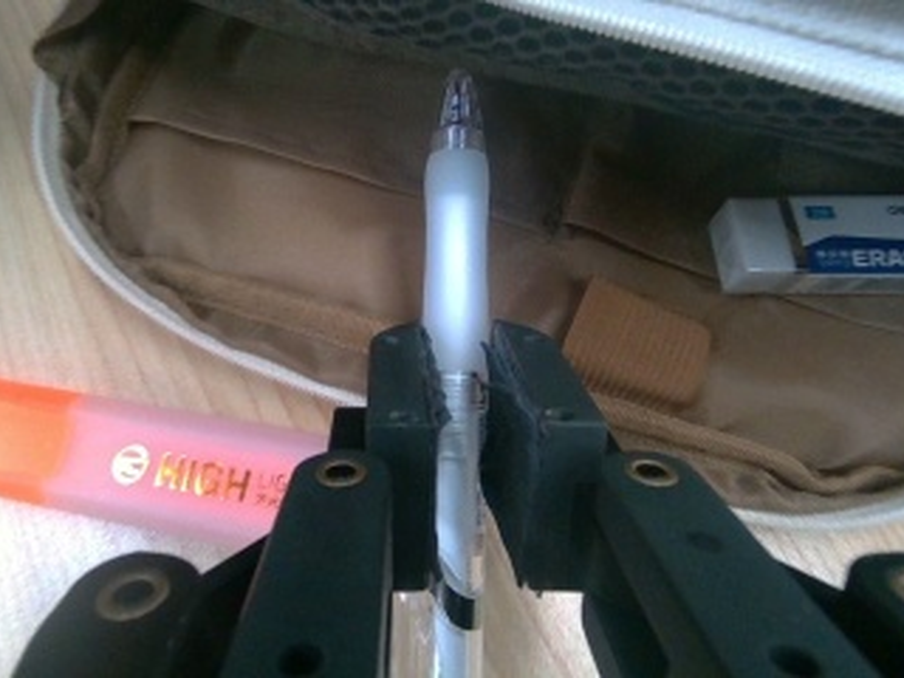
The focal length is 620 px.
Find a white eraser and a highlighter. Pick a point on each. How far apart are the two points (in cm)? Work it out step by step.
White eraser: pixel (815, 244), depth ≈ 11.7 cm
Highlighter: pixel (173, 473), depth ≈ 11.9 cm
Difference in the image plane ≈ 13.1 cm
Depth difference = 11.9 - 11.7 = 0.2 cm
Distance = √(difference in the image plane² + depth difference²) = √(13.1² + 0.2²) = 13.1 cm
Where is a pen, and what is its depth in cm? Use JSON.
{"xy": [456, 317], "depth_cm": 9.4}
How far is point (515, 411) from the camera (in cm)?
7.8
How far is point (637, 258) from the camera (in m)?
0.130
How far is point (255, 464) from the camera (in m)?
0.118
